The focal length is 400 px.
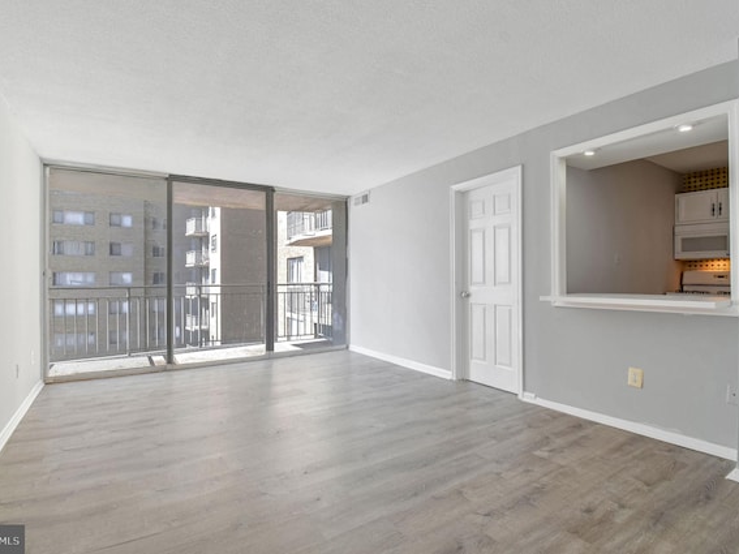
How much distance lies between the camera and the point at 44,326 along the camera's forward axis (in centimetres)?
425

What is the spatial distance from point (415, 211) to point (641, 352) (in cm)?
286

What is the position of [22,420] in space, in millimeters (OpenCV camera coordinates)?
(-2781, 1150, 3108)

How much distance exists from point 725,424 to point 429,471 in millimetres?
1891

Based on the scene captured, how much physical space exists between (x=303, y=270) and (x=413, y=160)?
3295mm

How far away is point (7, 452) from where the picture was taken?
8.23 ft

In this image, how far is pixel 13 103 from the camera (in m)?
2.89

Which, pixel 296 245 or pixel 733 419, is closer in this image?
pixel 733 419

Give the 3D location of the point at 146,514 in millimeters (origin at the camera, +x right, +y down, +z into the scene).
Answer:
(-1067, 1134, 1879)

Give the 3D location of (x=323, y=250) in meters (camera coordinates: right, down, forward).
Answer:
(-0.84, -0.47, 7.34)

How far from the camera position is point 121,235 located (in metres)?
4.84

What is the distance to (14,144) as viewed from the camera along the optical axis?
3171 millimetres

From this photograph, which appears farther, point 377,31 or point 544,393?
point 544,393

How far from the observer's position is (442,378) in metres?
4.59

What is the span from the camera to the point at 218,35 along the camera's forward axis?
2161 millimetres

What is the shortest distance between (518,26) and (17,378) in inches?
172

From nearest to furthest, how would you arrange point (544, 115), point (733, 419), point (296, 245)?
point (733, 419), point (544, 115), point (296, 245)

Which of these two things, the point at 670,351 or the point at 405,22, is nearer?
the point at 405,22

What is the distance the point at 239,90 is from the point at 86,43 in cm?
90

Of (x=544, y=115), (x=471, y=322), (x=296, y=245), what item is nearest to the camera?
(x=544, y=115)

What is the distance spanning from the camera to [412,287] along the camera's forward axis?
517 centimetres

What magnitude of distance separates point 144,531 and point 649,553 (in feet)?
7.05

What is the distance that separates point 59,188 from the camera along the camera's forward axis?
4.53m
